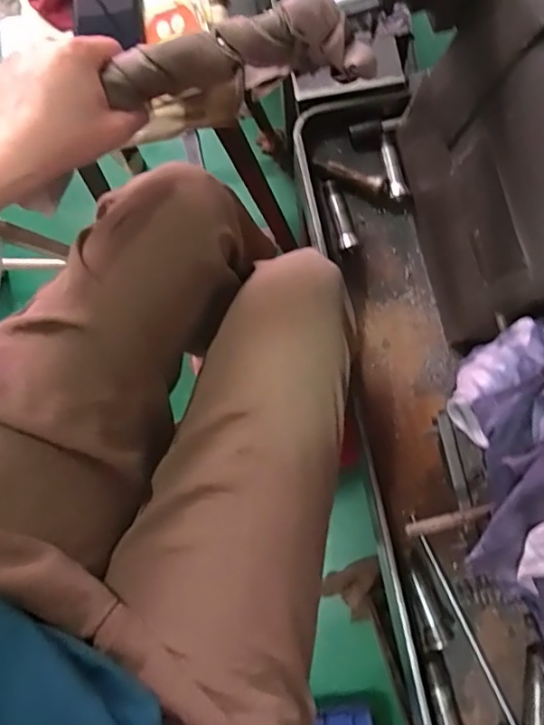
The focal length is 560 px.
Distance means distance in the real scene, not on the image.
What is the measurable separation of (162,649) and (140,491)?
0.356ft

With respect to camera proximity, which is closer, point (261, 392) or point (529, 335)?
point (529, 335)

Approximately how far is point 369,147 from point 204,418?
34.1cm

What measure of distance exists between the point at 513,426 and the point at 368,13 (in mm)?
281

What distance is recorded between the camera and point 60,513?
0.395 m

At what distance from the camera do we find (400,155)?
1.769 ft

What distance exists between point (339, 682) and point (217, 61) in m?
1.157

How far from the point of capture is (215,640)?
14.48 inches

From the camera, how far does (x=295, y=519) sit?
0.382 metres

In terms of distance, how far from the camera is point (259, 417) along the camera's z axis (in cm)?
38.5

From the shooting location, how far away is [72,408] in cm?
38.7

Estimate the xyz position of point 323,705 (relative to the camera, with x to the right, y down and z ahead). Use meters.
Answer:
(0.103, 0.640, 1.143)

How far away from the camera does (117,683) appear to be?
342 millimetres

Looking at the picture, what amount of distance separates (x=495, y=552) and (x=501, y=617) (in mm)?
250

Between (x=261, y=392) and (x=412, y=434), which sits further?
(x=412, y=434)

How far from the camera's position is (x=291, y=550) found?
0.380 m

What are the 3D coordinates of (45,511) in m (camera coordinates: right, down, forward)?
(-0.145, 0.094, 0.391)

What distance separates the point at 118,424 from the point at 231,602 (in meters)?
0.137

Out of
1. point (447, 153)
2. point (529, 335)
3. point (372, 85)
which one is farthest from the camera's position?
point (372, 85)

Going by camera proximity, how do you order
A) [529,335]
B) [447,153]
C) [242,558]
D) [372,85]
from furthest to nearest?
1. [372,85]
2. [447,153]
3. [242,558]
4. [529,335]

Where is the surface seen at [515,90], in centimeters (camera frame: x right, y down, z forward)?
(15.3, -17.0, 31.7)

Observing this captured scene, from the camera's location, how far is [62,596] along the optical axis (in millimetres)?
368
